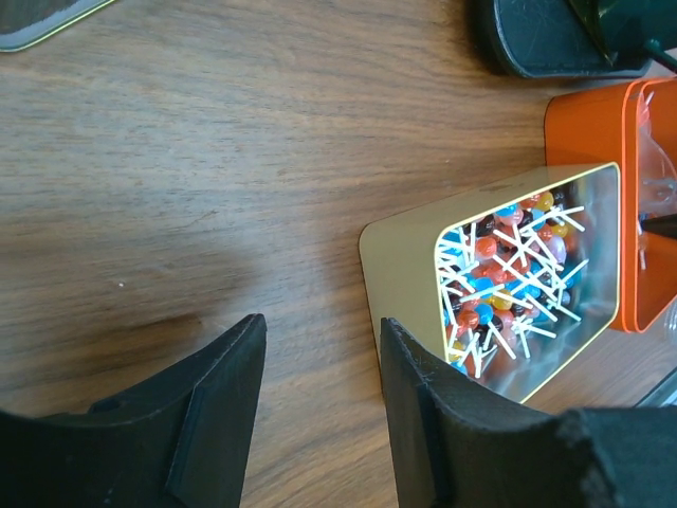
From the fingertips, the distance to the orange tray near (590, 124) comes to twenty-five centimetres.
